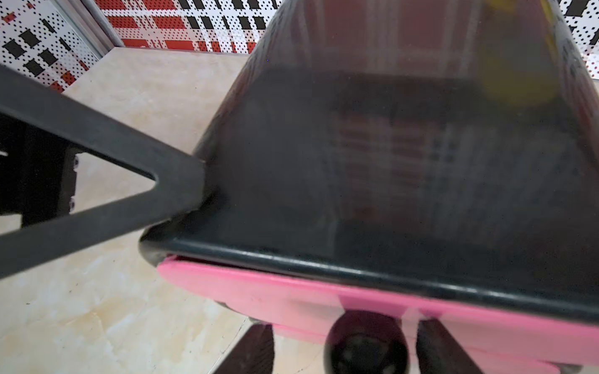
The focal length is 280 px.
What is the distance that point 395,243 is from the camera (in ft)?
0.293

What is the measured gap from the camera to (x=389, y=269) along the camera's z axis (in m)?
0.085

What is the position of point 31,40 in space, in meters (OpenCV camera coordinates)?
(-0.470, -0.244, 0.578)

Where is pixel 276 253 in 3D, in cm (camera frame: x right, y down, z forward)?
(-0.7, 2.1, 9.7)

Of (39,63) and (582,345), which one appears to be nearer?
(582,345)

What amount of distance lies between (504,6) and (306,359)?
0.281 meters

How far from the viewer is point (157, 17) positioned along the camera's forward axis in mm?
594

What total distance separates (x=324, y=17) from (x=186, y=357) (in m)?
0.287

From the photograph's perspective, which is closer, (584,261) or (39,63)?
(584,261)

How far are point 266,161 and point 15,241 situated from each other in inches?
2.92

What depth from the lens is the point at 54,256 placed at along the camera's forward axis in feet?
0.304

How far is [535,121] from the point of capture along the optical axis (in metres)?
0.104

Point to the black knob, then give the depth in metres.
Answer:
(365, 361), 0.091 metres

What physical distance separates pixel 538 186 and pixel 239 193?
0.110 m

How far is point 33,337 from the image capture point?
0.322m

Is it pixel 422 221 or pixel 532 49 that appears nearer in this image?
pixel 422 221

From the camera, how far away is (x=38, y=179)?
0.501ft

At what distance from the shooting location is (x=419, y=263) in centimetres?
8.4
